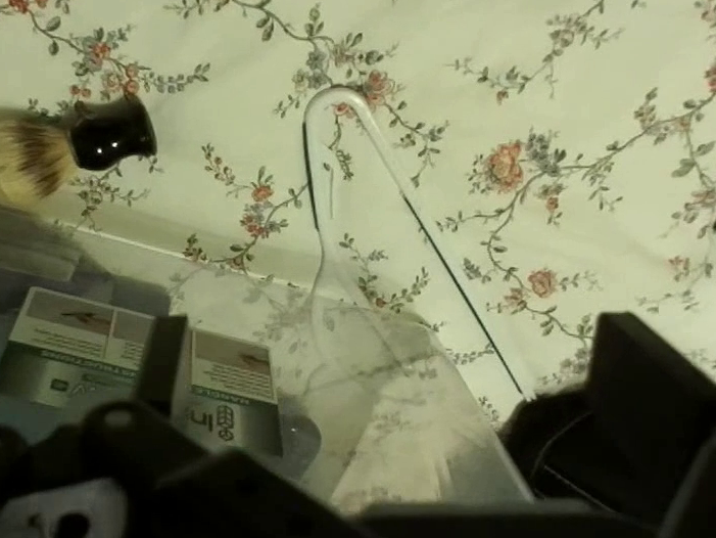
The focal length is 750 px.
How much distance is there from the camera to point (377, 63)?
0.495 meters

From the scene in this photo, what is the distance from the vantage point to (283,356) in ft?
2.014

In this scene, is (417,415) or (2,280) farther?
(417,415)

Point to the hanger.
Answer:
[331,94]

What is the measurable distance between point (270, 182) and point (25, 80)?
0.579 ft

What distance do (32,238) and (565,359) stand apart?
0.438 meters

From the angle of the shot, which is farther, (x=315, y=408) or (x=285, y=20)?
(x=315, y=408)

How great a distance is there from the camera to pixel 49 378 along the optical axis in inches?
14.36

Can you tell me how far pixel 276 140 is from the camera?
507 millimetres

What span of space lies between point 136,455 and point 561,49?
47.0cm

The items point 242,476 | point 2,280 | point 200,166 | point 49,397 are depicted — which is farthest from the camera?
point 200,166

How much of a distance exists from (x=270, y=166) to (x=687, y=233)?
12.66 inches

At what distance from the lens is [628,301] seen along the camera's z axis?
0.631 metres

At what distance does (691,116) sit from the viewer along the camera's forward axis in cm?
55.3

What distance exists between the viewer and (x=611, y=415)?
0.539ft

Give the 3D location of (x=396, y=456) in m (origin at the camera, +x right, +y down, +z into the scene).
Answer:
(0.031, 0.159, 0.650)

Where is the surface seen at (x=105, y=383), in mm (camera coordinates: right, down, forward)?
(-132, 60, 380)

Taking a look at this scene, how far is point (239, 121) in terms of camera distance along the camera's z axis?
0.496 meters
